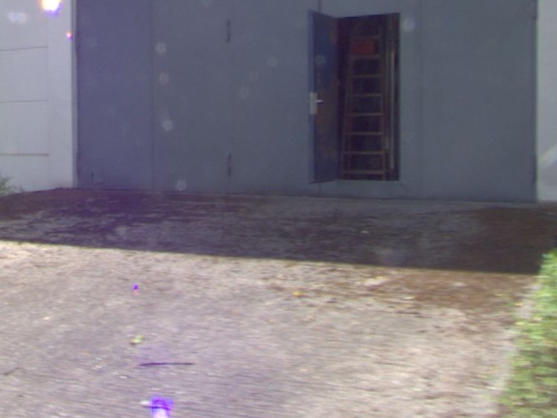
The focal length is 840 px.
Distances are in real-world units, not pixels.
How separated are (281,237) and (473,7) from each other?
362 cm

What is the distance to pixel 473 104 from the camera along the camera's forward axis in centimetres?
983

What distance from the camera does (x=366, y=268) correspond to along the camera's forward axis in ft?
22.2

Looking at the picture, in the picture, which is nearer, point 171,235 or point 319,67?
point 171,235

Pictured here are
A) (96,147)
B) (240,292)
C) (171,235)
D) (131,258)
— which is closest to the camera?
(240,292)

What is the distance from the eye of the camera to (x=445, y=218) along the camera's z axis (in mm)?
8564

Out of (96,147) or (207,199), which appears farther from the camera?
(96,147)

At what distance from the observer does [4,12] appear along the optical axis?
1189 centimetres

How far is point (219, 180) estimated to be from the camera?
11.0 meters

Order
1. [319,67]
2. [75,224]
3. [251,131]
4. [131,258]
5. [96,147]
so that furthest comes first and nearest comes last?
[96,147] → [251,131] → [319,67] → [75,224] → [131,258]

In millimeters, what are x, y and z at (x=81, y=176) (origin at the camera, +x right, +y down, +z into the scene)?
(-2746, -418, 11570)

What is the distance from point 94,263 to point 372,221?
2.84 metres

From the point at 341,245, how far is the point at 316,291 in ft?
4.72

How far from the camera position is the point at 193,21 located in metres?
10.9

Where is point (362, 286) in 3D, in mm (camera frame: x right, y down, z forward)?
(573, 524, 6304)

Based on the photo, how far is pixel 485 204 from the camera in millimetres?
9606

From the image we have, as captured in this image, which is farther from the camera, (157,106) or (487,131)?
(157,106)

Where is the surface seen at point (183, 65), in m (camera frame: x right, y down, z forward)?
(-1.23, -1.81, 10.97)

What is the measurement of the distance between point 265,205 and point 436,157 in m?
2.02

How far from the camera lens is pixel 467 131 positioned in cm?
985

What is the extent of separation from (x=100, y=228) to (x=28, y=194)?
2.61 m

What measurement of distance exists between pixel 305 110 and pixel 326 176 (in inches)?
37.7

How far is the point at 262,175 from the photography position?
10.7 m
